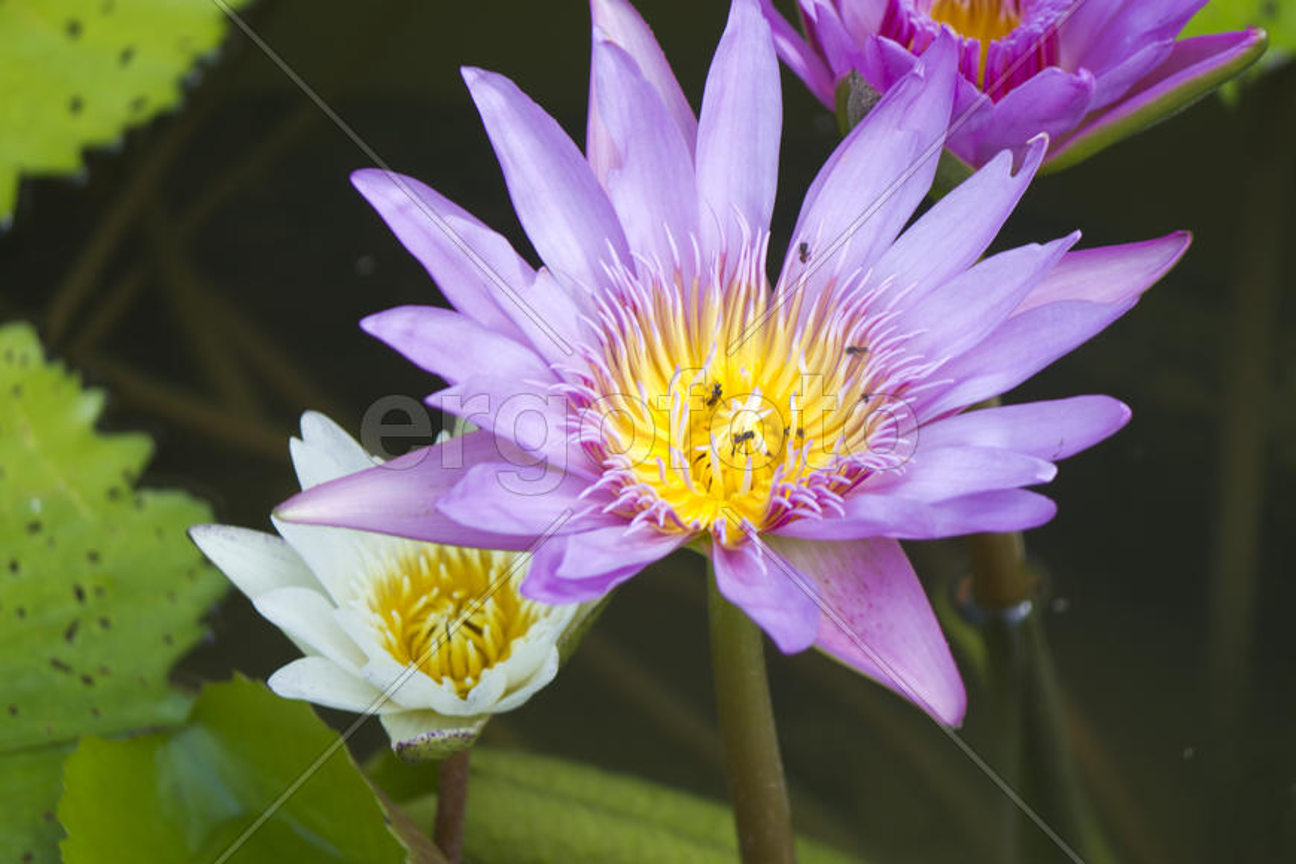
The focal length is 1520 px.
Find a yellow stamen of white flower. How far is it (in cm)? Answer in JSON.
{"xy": [447, 610], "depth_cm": 25.1}
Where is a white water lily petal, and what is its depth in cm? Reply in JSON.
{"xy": [328, 687], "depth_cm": 23.3}
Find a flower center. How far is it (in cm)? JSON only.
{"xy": [735, 404], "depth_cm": 25.9}
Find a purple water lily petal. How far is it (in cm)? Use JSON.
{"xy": [928, 516], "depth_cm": 20.4}
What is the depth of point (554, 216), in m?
0.24
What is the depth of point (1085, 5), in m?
0.25
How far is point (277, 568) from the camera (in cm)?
24.8
